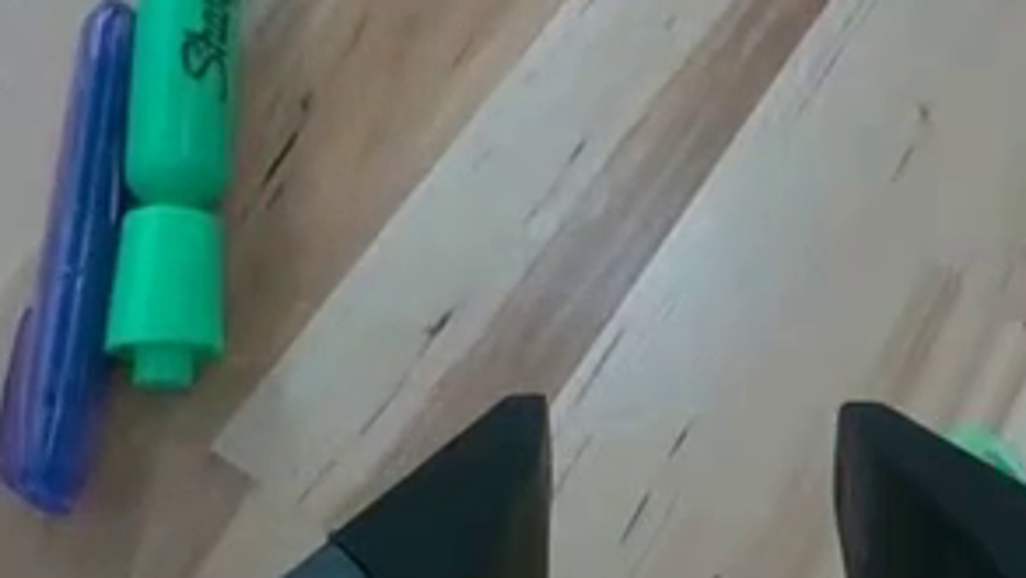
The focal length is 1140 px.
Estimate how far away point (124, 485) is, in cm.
18.7
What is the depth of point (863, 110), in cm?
24.0
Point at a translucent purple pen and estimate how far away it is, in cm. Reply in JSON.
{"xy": [54, 380], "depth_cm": 18.2}
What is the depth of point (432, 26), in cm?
22.1
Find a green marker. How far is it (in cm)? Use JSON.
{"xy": [162, 334], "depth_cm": 18.0}
